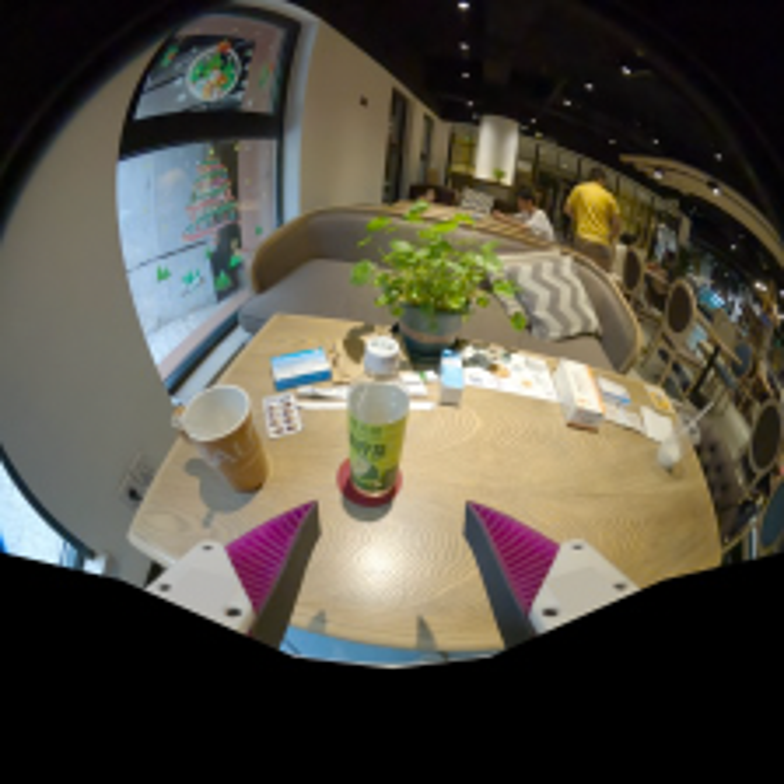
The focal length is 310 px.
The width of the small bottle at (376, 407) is 5.6 cm.
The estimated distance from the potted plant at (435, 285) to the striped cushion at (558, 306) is 97.5 cm.
